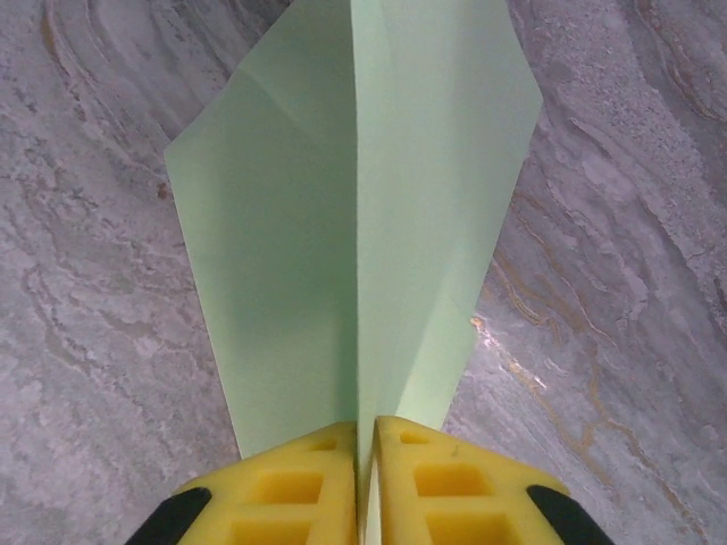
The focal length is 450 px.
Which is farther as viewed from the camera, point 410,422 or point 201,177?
point 201,177

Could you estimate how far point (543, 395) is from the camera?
0.419 ft

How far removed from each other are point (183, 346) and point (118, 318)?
16 millimetres

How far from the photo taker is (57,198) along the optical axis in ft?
0.36

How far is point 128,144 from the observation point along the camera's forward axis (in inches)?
4.70

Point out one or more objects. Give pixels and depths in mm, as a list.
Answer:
- paper (295,249): 121 mm
- marbled tabletop (102,341): 101 mm

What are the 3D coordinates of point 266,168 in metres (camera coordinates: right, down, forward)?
(-0.028, -0.030, 0.127)

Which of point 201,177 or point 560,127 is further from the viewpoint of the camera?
point 560,127

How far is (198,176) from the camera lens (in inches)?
4.79

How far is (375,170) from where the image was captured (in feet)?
0.45

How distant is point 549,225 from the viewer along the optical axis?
151 millimetres

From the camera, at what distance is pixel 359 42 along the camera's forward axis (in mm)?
153

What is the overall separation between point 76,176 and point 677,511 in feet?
0.62

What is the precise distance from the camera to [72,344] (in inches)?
3.91

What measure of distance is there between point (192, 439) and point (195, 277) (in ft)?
0.13

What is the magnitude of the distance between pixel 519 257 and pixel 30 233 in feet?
0.44

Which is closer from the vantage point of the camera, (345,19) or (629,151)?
(345,19)

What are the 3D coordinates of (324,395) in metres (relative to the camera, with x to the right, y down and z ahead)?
(-0.010, 0.030, 0.108)
